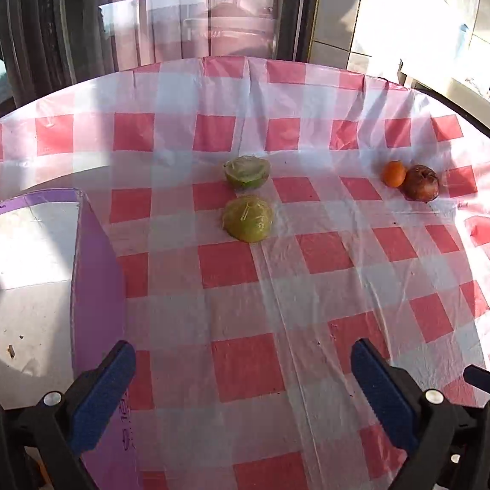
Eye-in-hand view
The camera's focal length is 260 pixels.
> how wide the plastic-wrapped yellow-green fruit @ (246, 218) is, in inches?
2.2
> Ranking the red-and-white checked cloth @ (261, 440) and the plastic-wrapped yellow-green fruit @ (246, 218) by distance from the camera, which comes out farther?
plastic-wrapped yellow-green fruit
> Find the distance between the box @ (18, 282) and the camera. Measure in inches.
9.2
